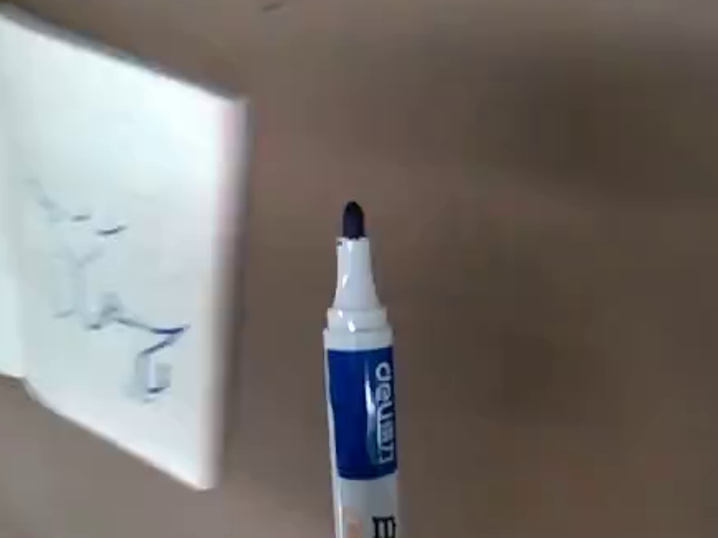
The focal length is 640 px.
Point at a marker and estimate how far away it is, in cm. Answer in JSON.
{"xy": [359, 338], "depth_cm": 12.2}
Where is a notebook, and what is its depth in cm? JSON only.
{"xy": [62, 181], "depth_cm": 29.6}
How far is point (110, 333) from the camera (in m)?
0.324
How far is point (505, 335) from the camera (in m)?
0.231
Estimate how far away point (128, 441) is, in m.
0.354
